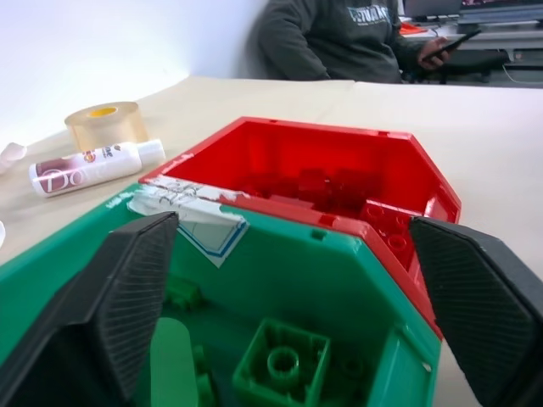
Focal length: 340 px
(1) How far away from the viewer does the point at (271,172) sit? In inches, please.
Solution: Close to 11.6in.
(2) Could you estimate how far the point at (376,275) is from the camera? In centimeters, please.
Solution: That's 13.5cm.
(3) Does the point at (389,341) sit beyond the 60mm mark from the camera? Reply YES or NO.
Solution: YES
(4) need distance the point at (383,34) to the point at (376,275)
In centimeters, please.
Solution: It's about 103.9cm.
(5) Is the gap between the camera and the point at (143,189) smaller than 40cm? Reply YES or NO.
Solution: YES
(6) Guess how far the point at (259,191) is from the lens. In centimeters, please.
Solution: That's 27.9cm.
